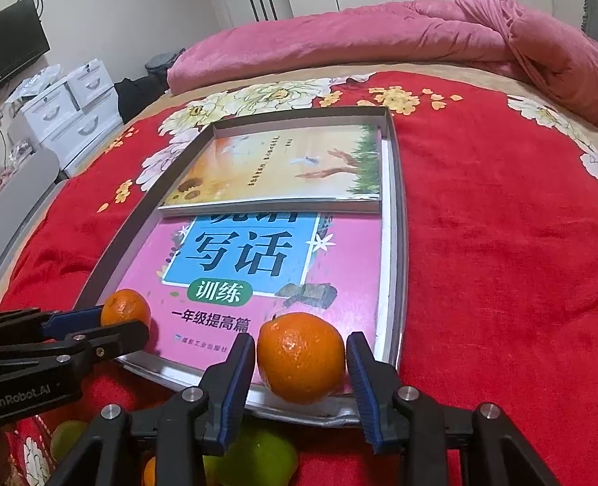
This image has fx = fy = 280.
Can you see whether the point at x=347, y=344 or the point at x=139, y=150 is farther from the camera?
the point at x=139, y=150
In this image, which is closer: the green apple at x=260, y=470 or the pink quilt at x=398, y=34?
the green apple
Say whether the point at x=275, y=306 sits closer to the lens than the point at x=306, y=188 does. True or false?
true
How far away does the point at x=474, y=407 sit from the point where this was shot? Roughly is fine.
approx. 10 cm
